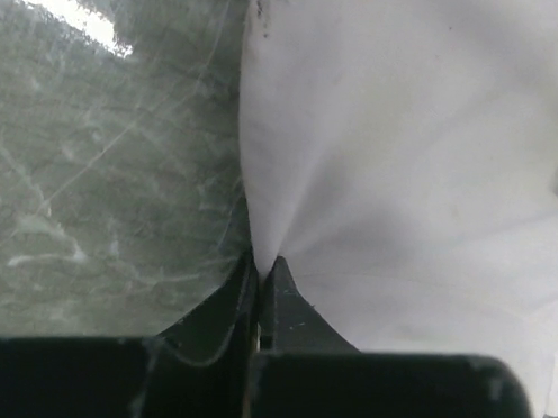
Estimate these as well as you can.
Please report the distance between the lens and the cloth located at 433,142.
Looking through the camera, the cloth located at 433,142 is about 139 millimeters away.
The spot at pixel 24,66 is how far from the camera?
The camera sees the spot at pixel 24,66 at a depth of 112 millimeters.
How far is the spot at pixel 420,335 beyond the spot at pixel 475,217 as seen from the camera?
Along the optical axis, the spot at pixel 420,335 is offset behind the spot at pixel 475,217 by 32 millimeters.
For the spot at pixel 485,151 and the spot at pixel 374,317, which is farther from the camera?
Out of the spot at pixel 485,151 and the spot at pixel 374,317, the one further from the camera is the spot at pixel 374,317.
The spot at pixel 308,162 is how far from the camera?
The camera is separated from the spot at pixel 308,162 by 137 millimeters.
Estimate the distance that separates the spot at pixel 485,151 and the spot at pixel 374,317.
Between the spot at pixel 485,151 and the spot at pixel 374,317, the distance is 79 millimeters.
